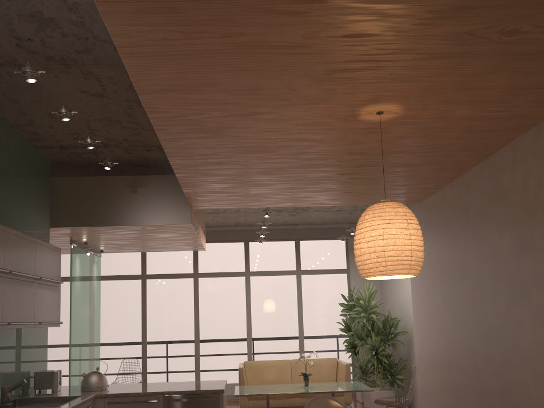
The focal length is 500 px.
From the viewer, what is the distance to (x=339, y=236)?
10.2 meters

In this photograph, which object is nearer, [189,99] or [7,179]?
[189,99]

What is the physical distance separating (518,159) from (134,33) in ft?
9.37

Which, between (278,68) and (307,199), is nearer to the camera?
(278,68)

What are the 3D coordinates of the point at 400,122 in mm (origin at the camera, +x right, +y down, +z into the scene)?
(843, -529, 3415)

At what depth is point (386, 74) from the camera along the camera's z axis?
2.75m

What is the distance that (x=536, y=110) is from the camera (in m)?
3.30

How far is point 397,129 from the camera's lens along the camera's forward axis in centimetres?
352

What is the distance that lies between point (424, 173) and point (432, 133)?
104 centimetres

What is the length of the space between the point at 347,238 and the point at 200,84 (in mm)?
7780

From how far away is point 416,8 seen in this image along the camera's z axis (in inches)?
86.6

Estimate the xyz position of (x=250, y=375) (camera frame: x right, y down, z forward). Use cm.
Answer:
(-36, 289, 830)

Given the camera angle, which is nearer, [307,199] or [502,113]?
[502,113]

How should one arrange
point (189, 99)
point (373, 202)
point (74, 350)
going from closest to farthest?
point (189, 99) → point (373, 202) → point (74, 350)

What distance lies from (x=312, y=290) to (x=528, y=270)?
6.53 meters

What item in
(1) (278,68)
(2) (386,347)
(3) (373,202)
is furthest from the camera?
(2) (386,347)

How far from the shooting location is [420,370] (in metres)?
5.74

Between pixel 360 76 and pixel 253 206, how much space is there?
3.05 meters

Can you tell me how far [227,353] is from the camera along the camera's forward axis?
376 inches

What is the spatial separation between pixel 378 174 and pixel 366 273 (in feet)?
6.07

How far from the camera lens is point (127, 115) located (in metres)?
4.64

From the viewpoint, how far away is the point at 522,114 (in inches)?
132

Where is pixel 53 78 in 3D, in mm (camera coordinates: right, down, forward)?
(-1655, -942, 3921)
